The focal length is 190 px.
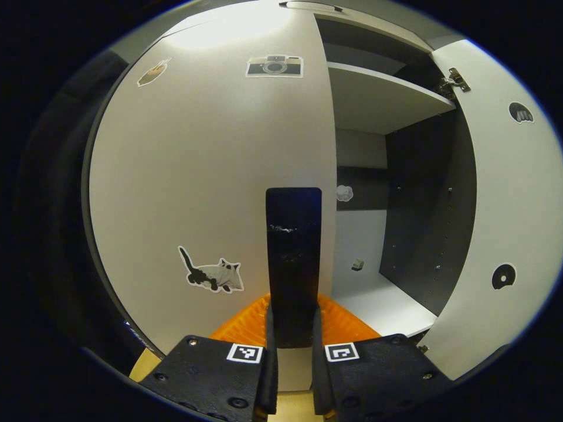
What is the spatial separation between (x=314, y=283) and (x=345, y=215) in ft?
1.235

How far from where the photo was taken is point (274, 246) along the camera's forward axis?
0.099 m

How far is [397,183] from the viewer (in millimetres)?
387

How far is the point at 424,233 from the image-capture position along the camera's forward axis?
29.7cm

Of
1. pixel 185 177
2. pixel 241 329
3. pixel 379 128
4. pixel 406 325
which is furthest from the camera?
pixel 379 128

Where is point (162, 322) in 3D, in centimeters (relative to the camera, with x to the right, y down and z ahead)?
(-14.6, 14.8, 15.1)

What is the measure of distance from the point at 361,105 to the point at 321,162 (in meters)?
0.238

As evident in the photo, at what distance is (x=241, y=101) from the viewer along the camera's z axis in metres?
0.121

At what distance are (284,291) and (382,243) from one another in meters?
0.454

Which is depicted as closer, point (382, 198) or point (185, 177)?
point (185, 177)

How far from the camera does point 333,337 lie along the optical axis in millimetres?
72

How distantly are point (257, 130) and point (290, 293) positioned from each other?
128 mm

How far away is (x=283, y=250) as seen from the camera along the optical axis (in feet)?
0.327

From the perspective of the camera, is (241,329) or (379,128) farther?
(379,128)

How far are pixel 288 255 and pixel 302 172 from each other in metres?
0.068

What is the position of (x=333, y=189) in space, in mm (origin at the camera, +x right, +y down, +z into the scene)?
(38, -18, 132)

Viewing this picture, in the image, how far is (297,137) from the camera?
12.7 centimetres

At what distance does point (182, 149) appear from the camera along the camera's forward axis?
0.126 m

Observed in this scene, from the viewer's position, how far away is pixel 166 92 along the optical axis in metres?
0.116

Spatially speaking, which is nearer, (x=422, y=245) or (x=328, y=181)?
(x=328, y=181)

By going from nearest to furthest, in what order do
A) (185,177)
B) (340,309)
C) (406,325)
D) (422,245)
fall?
(340,309) < (185,177) < (406,325) < (422,245)

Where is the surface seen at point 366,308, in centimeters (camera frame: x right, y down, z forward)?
(17.6, 23.3, 31.5)

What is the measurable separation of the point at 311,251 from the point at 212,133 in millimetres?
118
